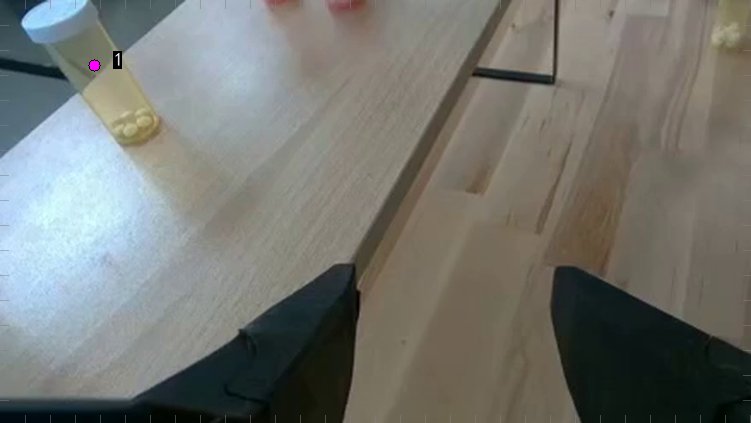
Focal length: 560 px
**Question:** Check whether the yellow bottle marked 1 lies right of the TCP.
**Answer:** No

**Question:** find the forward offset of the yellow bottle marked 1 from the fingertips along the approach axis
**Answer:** Approximately 5.3 in

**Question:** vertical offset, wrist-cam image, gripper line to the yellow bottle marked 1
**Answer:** Up by 1.1 in

